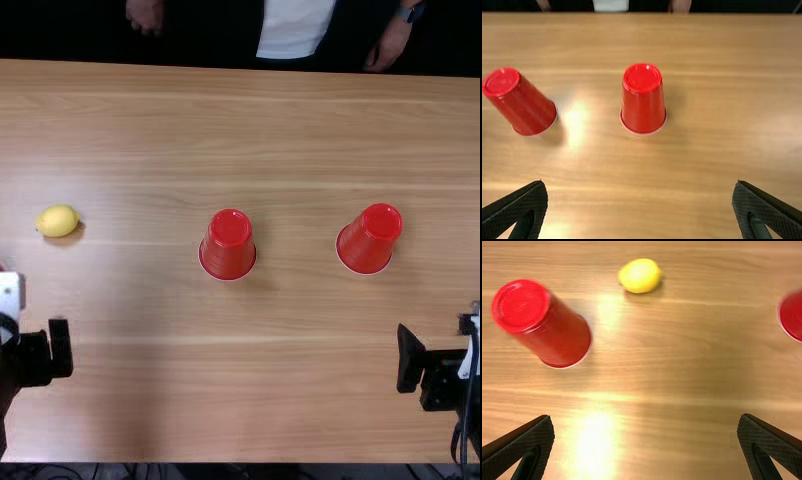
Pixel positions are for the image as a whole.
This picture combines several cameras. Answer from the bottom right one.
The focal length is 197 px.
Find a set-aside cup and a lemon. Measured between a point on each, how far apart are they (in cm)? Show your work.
Set-aside cup: pixel (542, 325), depth ~ 20.6 cm
Lemon: pixel (639, 276), depth ~ 29.3 cm
Difference across the image ~ 13.5 cm
Depth difference = 29.3 - 20.6 = 8.7 cm
Straight-line distance = sqrt(difference across the image**2 + depth difference**2) = sqrt(13.5**2 + 8.7**2) = 16.1 cm
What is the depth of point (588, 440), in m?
0.279
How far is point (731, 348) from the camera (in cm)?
30.9
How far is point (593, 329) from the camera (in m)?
0.316
